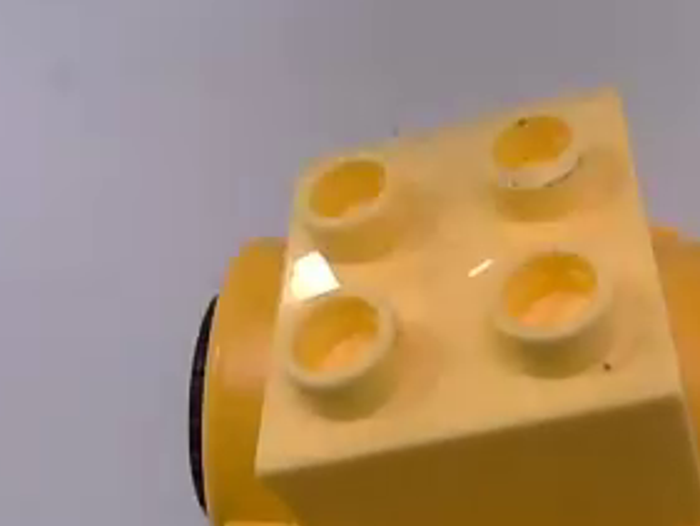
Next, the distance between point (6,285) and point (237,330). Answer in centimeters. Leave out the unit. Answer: 6.8
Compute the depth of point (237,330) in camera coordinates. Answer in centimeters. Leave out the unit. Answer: 9.6
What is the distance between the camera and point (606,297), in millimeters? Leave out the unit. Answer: 70
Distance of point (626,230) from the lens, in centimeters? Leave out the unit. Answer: 7.8
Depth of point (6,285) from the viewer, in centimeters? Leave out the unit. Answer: 15.1
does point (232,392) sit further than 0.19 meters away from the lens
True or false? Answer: False
